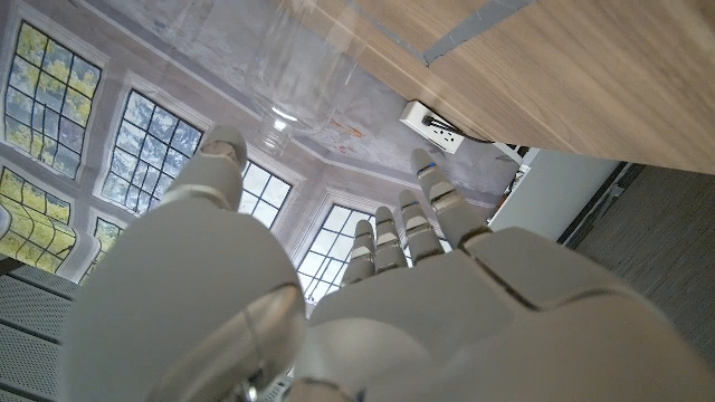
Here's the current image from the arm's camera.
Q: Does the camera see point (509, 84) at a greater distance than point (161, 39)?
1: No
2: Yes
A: 1
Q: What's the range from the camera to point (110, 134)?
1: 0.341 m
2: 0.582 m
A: 2
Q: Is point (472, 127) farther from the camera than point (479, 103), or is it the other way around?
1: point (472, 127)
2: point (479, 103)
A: 1
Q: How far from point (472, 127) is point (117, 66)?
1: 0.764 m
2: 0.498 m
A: 1
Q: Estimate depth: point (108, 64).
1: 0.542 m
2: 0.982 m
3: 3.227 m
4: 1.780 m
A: 1
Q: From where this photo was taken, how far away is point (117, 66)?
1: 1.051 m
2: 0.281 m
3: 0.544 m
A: 3
